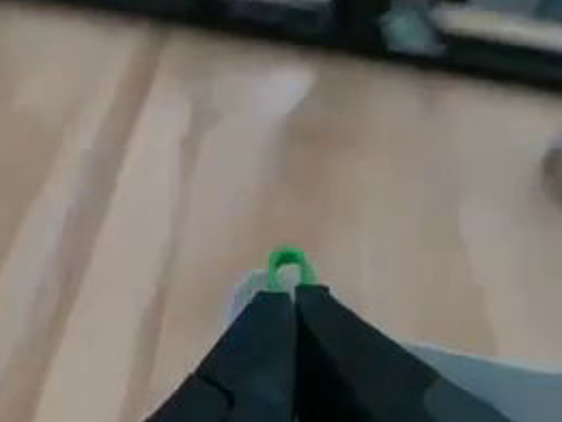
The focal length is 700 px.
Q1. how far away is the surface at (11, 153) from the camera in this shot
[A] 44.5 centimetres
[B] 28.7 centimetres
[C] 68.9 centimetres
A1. [A] 44.5 centimetres

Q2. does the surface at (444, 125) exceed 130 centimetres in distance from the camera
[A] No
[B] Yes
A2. [A] No

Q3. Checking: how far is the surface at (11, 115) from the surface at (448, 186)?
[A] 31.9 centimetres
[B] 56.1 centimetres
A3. [A] 31.9 centimetres

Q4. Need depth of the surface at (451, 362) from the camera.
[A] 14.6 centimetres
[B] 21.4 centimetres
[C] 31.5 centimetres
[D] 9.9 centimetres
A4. [C] 31.5 centimetres

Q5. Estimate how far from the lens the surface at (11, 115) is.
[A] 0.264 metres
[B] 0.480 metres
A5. [B] 0.480 metres

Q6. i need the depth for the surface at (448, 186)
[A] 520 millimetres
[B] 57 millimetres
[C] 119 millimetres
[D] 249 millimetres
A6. [A] 520 millimetres

